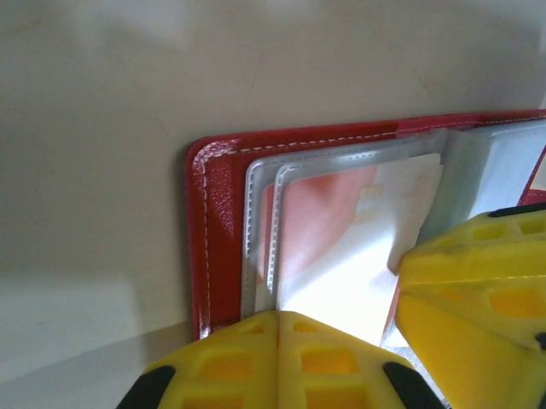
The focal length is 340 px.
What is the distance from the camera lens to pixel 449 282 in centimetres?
9.7

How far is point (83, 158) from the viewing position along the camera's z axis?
0.058 m

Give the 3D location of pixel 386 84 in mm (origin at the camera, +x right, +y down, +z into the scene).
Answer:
(30, -32, 88)

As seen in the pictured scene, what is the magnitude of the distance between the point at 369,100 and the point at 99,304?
0.081 meters

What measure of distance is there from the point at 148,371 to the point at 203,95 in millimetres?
53

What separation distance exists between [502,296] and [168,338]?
3.30 inches

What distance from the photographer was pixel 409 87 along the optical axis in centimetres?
9.3

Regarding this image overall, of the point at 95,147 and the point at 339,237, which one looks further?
the point at 339,237

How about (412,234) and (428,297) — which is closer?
(428,297)

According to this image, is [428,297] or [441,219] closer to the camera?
[428,297]

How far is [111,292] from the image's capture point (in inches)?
2.85

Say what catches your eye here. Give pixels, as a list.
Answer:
- clear sleeve (260, 230)

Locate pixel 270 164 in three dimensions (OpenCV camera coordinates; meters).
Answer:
(-0.001, -0.008, 0.073)

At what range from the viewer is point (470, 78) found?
0.348 ft

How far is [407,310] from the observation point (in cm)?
9.7

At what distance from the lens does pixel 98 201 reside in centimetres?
6.3

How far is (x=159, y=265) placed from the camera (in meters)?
0.076
